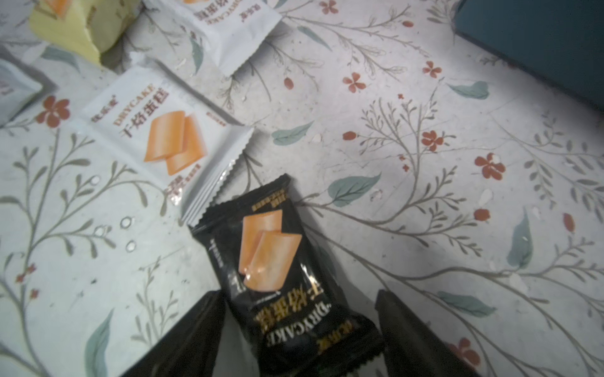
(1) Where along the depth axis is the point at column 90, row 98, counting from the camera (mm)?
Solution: About 126 millimeters from the camera.
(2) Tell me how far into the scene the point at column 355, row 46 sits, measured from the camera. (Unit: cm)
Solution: About 14.7 centimeters from the camera.
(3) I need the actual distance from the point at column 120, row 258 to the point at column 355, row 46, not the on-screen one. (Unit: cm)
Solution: approx 18.3 centimeters
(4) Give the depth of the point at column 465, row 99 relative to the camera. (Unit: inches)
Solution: 5.5 inches.
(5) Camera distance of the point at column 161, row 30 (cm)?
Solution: Somewhere near 14.3 centimeters.
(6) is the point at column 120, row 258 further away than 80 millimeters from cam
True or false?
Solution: true
